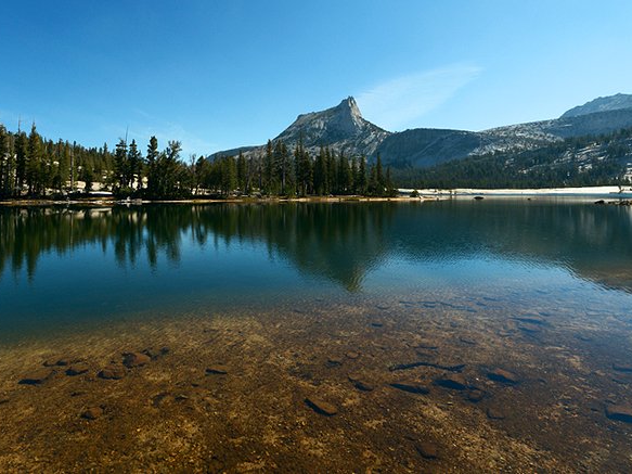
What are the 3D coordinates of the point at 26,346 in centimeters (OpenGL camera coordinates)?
(-1132, -429, -1435)

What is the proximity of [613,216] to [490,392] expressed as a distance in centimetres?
8460

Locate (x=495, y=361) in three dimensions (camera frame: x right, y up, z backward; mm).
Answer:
(6391, -4442, -13322)

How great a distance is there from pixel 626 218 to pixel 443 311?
239 feet

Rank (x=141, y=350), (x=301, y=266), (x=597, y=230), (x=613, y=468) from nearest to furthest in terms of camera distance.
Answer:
(x=613, y=468)
(x=141, y=350)
(x=301, y=266)
(x=597, y=230)

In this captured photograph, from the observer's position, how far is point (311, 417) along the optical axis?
32.6 ft

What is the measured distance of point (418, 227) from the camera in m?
59.5

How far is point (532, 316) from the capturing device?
18.3 meters

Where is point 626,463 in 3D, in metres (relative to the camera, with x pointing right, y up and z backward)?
(6.80, -4.98, -8.27)

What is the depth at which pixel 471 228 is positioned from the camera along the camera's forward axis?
57933 mm

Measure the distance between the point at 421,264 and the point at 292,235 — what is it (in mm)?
21241

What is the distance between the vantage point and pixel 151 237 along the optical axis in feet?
155

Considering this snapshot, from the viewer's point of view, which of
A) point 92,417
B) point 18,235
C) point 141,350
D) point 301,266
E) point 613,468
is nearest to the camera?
point 613,468

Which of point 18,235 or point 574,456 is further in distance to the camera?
point 18,235

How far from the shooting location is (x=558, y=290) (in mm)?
23010

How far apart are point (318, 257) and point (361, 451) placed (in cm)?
2543

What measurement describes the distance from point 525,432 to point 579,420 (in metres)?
1.77

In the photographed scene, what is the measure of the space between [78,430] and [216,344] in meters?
5.91

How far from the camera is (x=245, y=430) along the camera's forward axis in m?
9.35

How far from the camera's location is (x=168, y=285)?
24310mm

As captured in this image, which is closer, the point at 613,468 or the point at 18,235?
the point at 613,468

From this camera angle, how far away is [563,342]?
15115 mm

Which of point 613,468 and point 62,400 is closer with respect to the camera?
point 613,468
